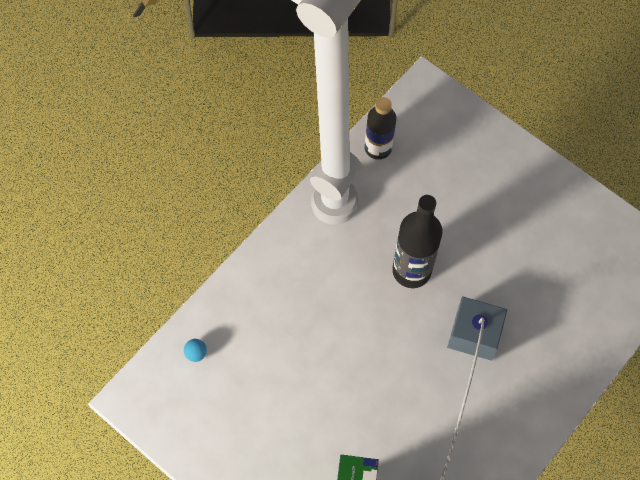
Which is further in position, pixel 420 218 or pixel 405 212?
pixel 405 212

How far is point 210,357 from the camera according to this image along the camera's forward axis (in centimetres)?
216.3

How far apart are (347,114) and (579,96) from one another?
54.65 inches

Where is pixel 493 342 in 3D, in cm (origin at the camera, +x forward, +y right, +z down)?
(211.2, 31.4, 18.5)

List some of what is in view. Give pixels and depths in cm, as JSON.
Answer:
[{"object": "bottle", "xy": [417, 245], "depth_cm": 204.6}]

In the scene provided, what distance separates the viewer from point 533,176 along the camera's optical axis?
232.2 cm

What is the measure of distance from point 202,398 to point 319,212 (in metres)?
0.420

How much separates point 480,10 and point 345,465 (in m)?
1.776

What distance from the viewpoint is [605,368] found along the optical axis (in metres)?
2.165

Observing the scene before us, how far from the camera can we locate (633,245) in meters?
2.265

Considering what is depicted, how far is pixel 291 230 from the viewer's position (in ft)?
7.441

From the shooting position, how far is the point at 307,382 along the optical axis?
214.7 cm

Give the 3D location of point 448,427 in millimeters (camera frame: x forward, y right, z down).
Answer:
(2117, 233, 340)

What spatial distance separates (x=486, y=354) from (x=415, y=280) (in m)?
0.190

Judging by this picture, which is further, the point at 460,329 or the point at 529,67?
the point at 529,67

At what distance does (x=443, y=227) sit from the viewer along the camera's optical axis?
2.275 m

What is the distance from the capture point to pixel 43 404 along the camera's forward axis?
9.192 ft

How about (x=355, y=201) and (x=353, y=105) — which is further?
(x=353, y=105)
